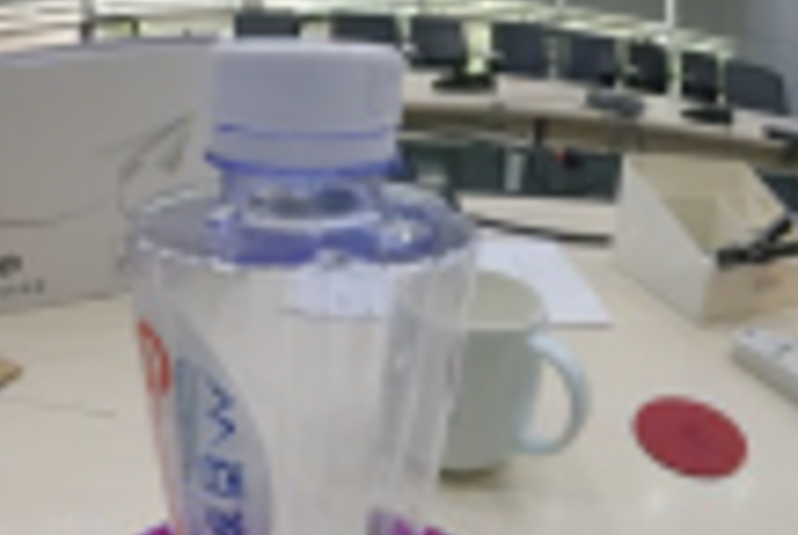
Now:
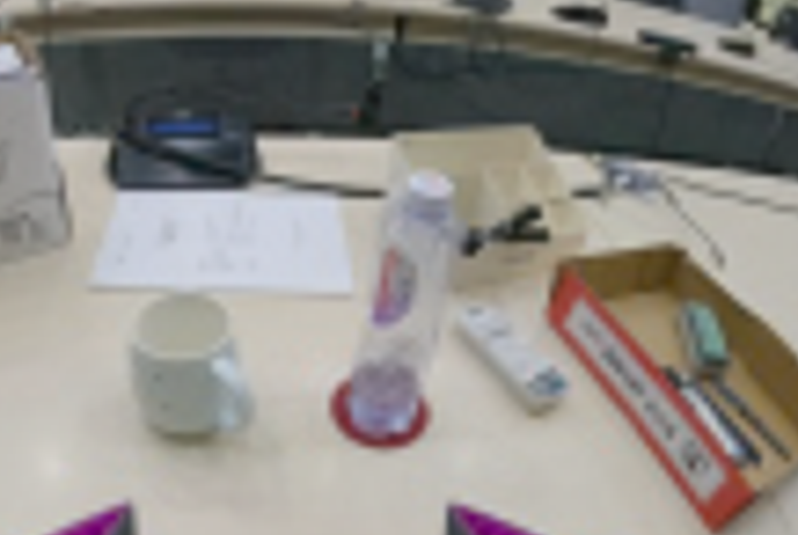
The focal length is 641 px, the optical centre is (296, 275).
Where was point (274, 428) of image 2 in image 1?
[573, 463]
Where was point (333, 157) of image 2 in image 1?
[532, 210]
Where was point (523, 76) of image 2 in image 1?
hidden
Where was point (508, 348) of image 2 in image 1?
out of view
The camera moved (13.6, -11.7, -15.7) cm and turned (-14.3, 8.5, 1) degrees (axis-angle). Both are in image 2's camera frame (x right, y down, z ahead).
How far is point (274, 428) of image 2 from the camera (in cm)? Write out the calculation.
In image 1: (573, 463)
Lens distortion: too large to triangulate
Depth by eye: about 55.3 cm
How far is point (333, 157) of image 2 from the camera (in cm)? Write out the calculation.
In image 1: (532, 210)
Lens distortion: too large to triangulate
Depth by eye: about 96.6 cm
